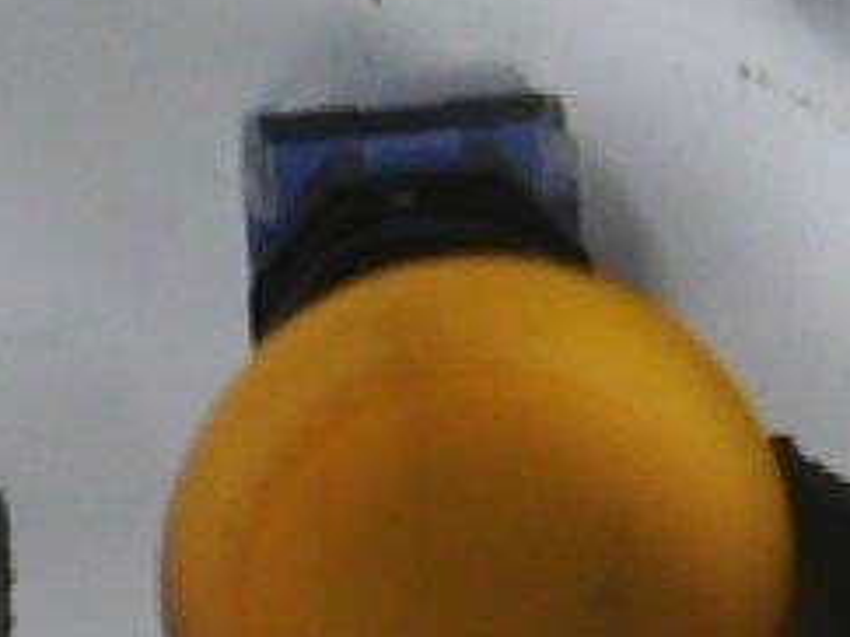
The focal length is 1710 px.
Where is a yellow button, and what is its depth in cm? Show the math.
Pixel: (477, 544)
Opposite edges: (166, 567), (788, 567)
Size in pixels = 788 − 166 = 622 px
Actual size ≈ 3.8 cm
Depth = focal length × actual size ÷ size in pixels = 1710 × 3.8 ÷ 622 = 10.4 cm
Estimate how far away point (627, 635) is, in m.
0.103
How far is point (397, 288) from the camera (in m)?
0.103
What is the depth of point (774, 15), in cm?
17.2
